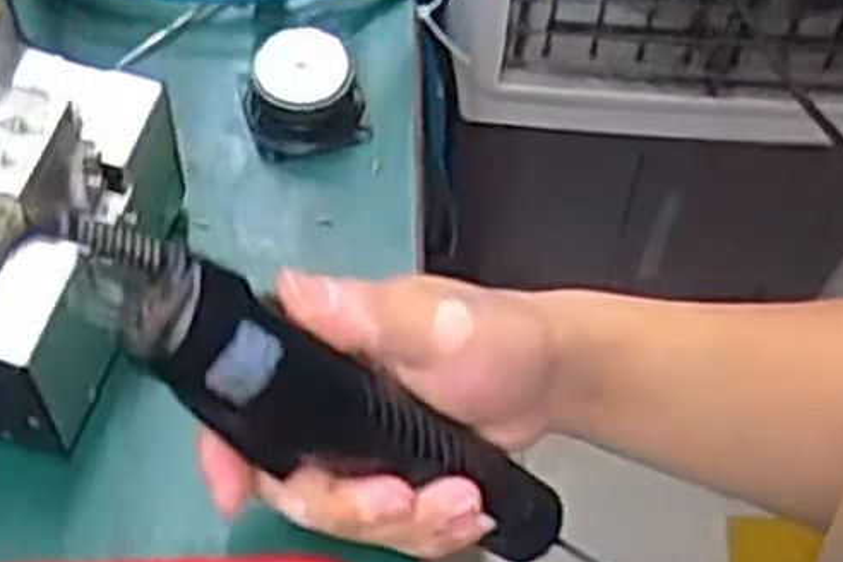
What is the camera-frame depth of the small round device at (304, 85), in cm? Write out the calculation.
Edge pixels: (304, 25), (304, 159)
True size parallel to the image plane ≈ 5.9 cm
Size in pixels = 159 − 25 = 134 px
Focal length ≈ 1290 px
Distance from the camera = focal length × true size ÷ size in pixels = 1290 × 5.9 ÷ 134 = 56.8 cm
